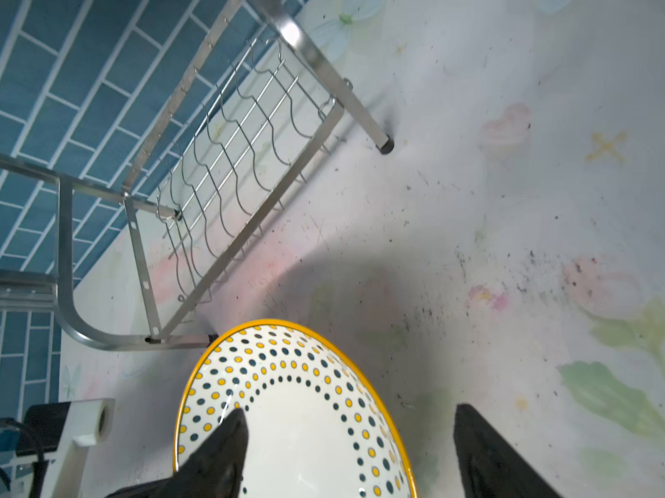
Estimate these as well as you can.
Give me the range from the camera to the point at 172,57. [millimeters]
446 millimetres
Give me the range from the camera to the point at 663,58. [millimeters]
178 millimetres
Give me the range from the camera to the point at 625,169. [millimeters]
176 millimetres
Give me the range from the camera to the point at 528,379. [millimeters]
182 millimetres
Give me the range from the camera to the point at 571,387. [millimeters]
169 millimetres
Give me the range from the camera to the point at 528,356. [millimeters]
185 millimetres
